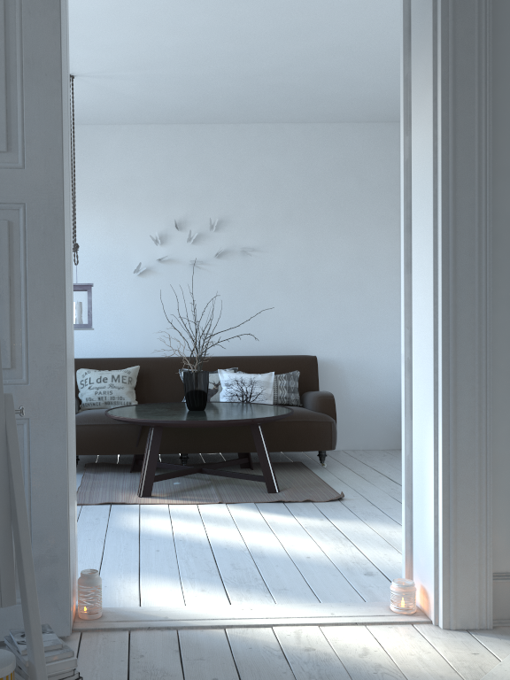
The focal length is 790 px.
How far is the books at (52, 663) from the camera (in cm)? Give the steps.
Opposite edges: (15, 669), (76, 659)
True size ≈ 16.6 cm
Size in pixels = √((76 - 15)² + (669 - 659)²) = 62 px
Depth = focal length × true size / size in pixels = 790 × 16.6 / 62 = 211.5 cm
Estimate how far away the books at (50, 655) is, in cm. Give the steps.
Opposite edges: (6, 647), (74, 654)
True size ≈ 18.4 cm
Size in pixels = √((74 - 6)² + (654 - 647)²) = 68 px
Depth = focal length × true size / size in pixels = 790 × 18.4 / 68 = 213.8 cm
